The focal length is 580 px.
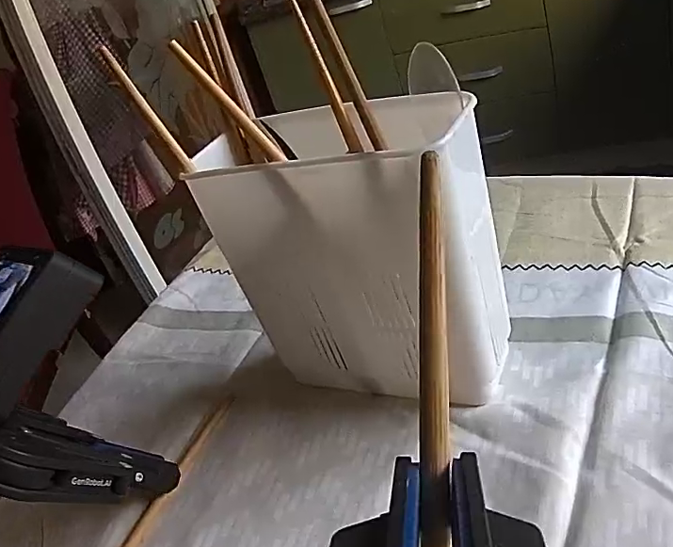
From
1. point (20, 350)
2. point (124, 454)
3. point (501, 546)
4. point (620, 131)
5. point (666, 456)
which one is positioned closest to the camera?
point (501, 546)

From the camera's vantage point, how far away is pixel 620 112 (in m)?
1.668

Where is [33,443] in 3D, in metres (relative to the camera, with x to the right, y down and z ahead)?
(-0.130, 0.066, 0.213)

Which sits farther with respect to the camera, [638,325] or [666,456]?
[638,325]

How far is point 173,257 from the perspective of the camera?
3.676ft

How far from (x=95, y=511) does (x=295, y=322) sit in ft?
0.614

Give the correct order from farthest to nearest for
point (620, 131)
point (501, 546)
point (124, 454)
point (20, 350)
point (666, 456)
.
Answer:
point (620, 131)
point (124, 454)
point (666, 456)
point (20, 350)
point (501, 546)

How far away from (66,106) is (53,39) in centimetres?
13.1

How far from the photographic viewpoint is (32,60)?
755 millimetres

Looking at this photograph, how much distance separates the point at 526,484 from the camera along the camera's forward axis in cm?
25.5

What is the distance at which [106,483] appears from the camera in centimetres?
23.8

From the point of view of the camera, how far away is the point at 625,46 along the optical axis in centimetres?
152.5

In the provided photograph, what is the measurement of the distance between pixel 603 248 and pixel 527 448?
179 mm

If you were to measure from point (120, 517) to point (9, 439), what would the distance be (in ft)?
0.483

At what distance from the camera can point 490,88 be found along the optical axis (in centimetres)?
169.0

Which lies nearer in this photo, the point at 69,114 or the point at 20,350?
the point at 20,350

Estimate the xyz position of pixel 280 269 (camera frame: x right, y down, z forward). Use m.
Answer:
(-0.028, -0.002, 0.297)

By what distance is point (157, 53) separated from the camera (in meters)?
1.179

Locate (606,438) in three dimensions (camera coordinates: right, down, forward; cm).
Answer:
(13.4, 8.1, 25.9)

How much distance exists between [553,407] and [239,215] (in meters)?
0.189

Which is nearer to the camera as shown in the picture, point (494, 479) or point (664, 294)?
point (494, 479)

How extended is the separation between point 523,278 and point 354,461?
0.172 meters

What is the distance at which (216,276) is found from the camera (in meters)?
0.519
